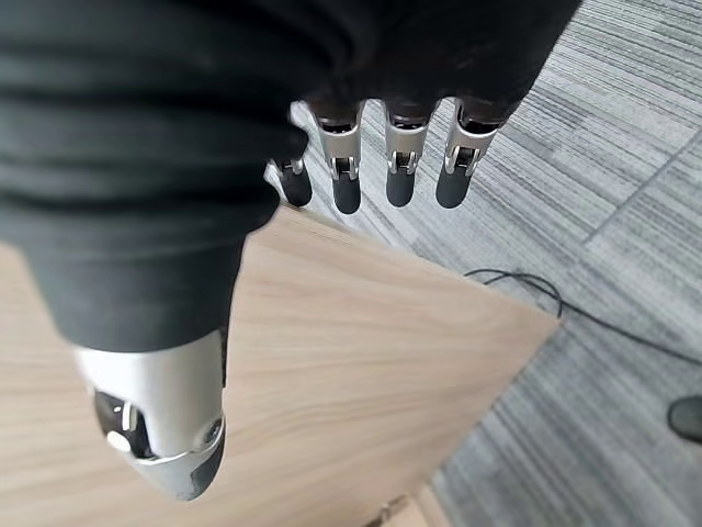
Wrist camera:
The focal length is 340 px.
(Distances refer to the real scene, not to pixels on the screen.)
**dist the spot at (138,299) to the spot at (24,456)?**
14.3 cm

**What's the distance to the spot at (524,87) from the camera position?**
9.4 cm

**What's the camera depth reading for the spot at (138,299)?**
5.4 cm

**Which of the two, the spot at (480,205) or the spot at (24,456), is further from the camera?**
the spot at (480,205)

